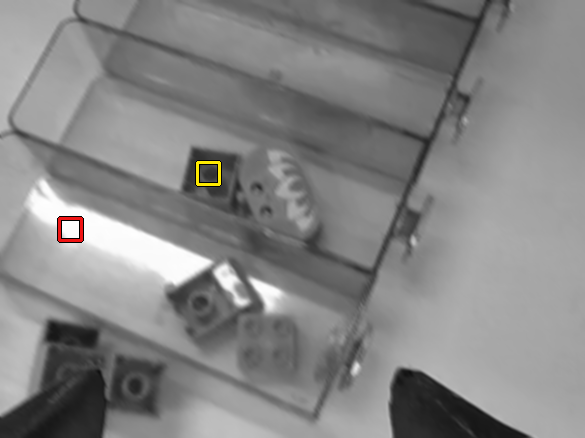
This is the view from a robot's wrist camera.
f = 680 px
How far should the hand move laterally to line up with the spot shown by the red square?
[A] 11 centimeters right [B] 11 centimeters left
[B] 11 centimeters left
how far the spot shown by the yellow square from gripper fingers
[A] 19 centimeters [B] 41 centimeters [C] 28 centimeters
[C] 28 centimeters
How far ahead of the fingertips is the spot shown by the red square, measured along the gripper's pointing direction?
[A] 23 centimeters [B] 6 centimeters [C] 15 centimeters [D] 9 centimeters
[A] 23 centimeters
